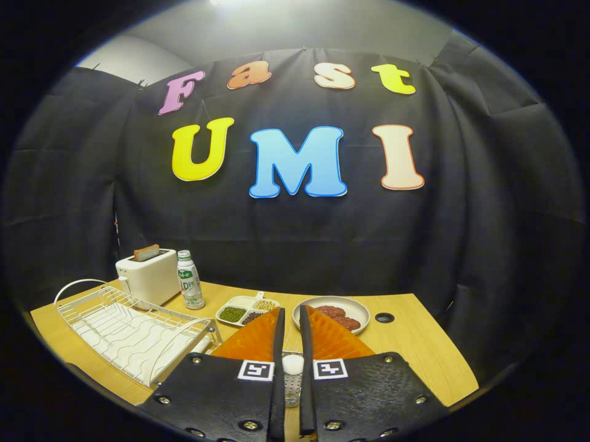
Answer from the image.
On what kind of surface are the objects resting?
The objects are resting on a light, wood-coloured tabletop.

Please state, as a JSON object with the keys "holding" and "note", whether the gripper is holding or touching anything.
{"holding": "unclear", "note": "A small object with a rounded white top is visible between the two fingers, but it cannot be determined whether they are touching it."}

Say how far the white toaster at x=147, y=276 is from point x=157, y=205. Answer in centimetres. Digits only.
46.7

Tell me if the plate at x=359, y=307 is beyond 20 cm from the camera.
Yes.

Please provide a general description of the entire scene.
A two-fingered gripper with orange and black fingers faces a table bearing a wire rack, a white toaster with bread in it, a bottle, a divided dish and a plate of reddish-brown food. Behind the table hangs a black cloth decorated with colourful letters that spell "Fast UMI".

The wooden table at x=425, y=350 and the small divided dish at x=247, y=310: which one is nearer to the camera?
wooden table

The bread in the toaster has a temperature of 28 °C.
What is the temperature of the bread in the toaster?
The temperature of the bread in the toaster is 28 °C.

